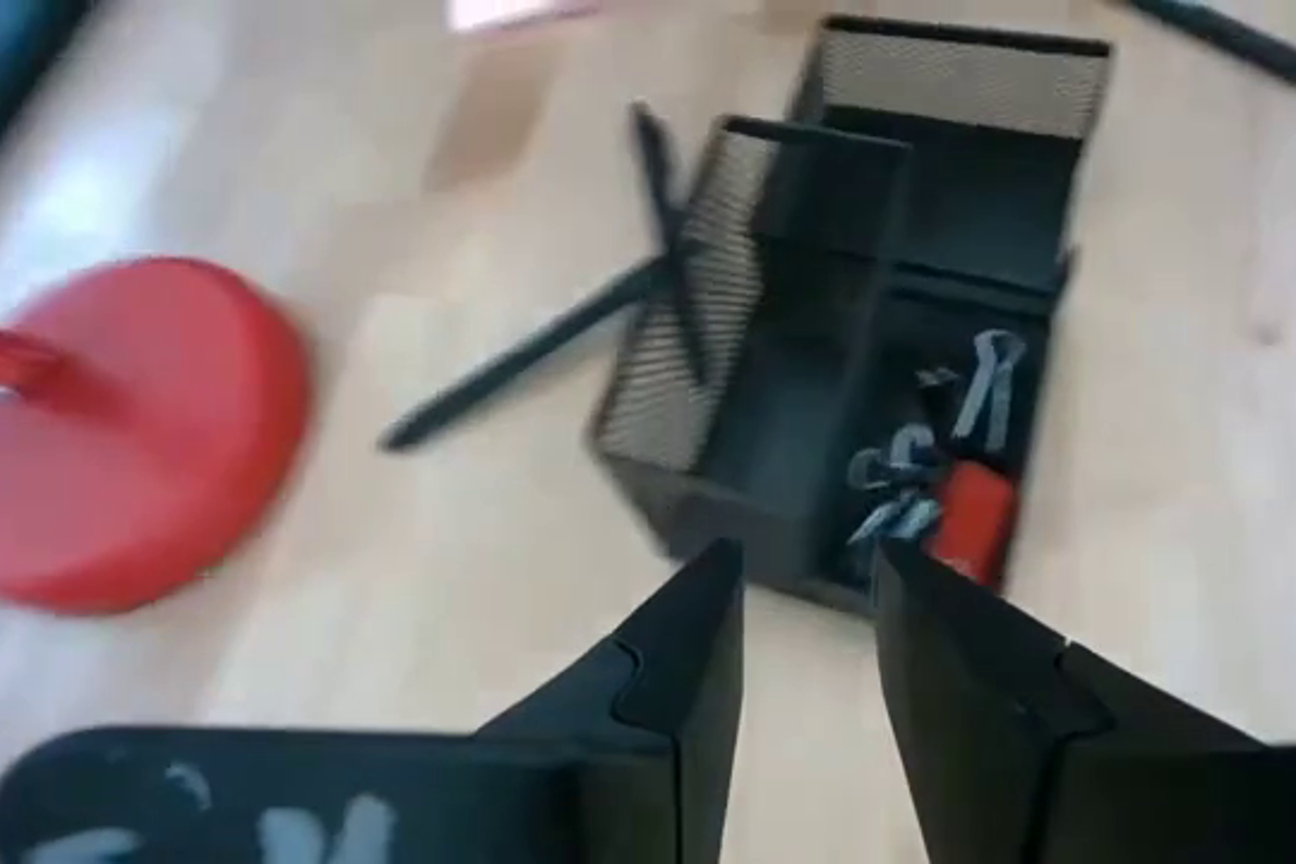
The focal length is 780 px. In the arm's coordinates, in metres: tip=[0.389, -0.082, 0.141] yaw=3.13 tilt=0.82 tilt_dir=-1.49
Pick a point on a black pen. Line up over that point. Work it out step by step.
Black pen: pixel (1249, 49)
Going straight down, the gripper lands at: (795, 713)
Offset right in the image ≈ 0.203 m
Offset up in the image ≈ 0.261 m
Image right, in the arm's axes = (cos(yaw), sin(yaw)) = (cos(3.13), sin(3.13)) = (-1.000, 0.012)
Image up, in the arm's axes = (-sin(yaw), cos(yaw)) = (-0.012, -1.000)
Move = offset right × image right + offset up × image up = 0.203 × (-1.000, 0.012) + 0.261 × (-0.012, -1.000) = (-0.206, -0.259) m
Goal = tip + move = (0.389, -0.082) + (-0.206, -0.259) = (0.183, -0.341) m
Distance to move = √((-0.206)² + (-0.259)²) = 0.331 m
Already lined up (within 0.02 m)? 0.331 ≥ 0.02, so no
